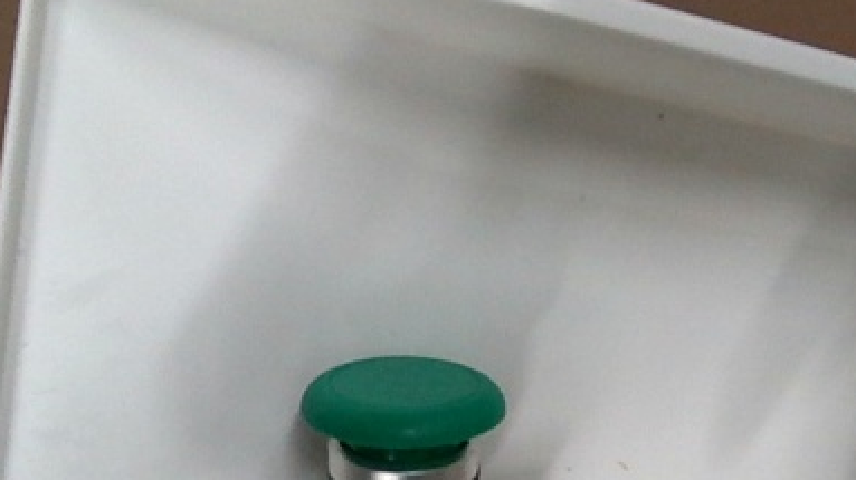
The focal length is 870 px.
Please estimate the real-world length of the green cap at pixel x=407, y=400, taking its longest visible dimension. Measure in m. about 0.038 m
